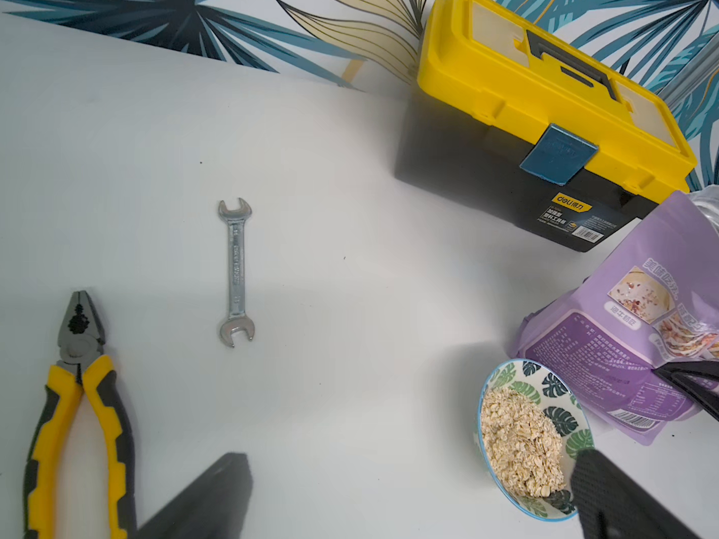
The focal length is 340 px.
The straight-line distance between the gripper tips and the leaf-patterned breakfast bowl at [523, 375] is 265 millimeters.
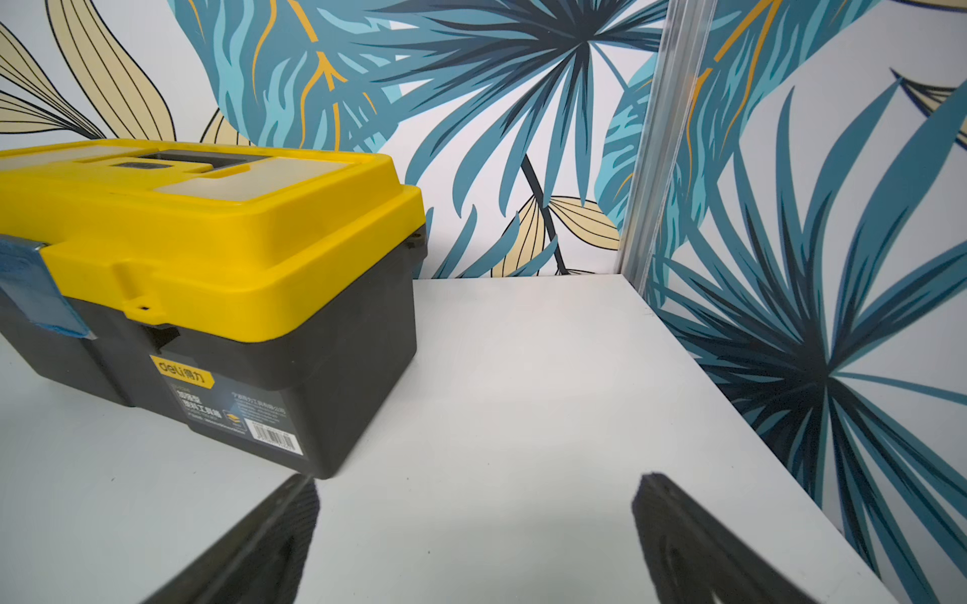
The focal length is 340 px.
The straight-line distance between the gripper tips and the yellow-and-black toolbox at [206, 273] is 149 millimeters.
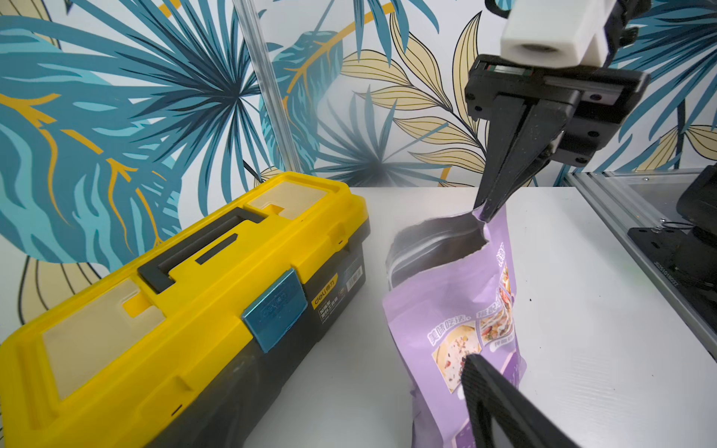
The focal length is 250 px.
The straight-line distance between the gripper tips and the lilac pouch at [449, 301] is 92 millimeters.
